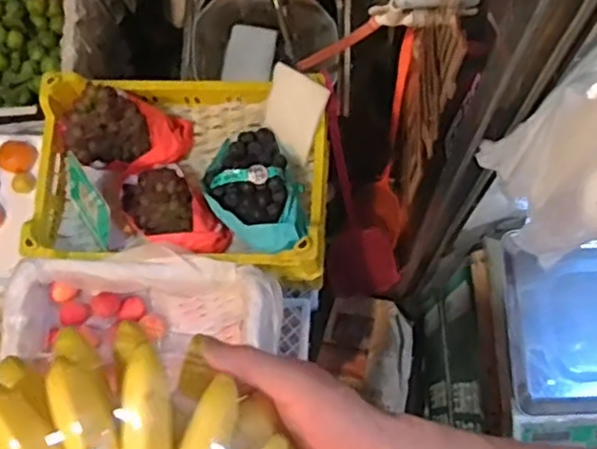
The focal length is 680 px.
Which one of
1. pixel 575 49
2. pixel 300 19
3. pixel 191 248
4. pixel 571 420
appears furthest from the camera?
pixel 300 19

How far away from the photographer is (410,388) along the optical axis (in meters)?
1.52

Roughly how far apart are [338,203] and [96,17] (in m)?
0.62

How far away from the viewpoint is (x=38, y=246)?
1056 mm

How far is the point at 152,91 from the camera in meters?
1.16

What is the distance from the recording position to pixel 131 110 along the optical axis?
3.586ft

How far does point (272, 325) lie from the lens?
105.6cm

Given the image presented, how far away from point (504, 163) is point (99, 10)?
1.10 metres

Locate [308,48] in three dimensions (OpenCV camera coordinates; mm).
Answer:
(24, -389, 1511)

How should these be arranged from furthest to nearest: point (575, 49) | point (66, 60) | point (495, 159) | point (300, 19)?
point (300, 19) → point (66, 60) → point (495, 159) → point (575, 49)

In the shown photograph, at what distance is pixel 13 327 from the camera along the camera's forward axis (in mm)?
1045

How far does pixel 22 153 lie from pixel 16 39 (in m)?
0.29

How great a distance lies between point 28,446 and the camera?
0.35 metres

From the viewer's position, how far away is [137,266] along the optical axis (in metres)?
1.04

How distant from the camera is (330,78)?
1382 millimetres

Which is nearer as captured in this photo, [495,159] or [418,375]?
[495,159]

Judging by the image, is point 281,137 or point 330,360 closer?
point 281,137

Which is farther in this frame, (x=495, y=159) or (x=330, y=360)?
(x=330, y=360)

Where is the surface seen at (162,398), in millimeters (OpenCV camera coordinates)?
(-74, 95, 371)

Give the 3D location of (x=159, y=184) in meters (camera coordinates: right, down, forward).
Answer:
(-0.216, -0.062, 1.068)

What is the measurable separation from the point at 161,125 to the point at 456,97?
0.47 metres

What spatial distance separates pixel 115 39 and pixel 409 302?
2.828ft

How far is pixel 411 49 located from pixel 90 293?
731 mm
